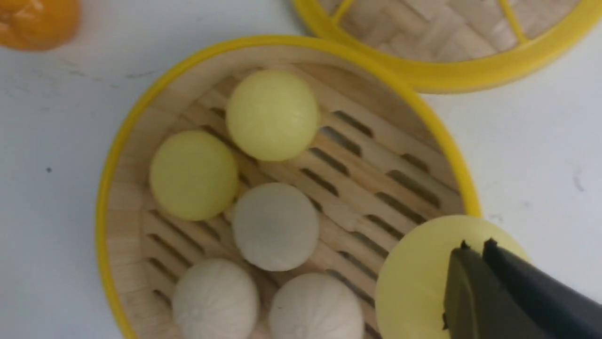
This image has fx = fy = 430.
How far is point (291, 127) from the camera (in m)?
0.241
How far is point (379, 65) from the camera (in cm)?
22.0
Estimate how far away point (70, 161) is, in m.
0.359
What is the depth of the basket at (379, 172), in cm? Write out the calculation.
Physical size ≈ 21.6 cm
Opposite edges: (99, 187), (473, 187)
Apparent size = 473 - 99 = 374 px
Depth = focal length × physical size / apparent size = 430 × 21.6 / 374 = 24.8 cm
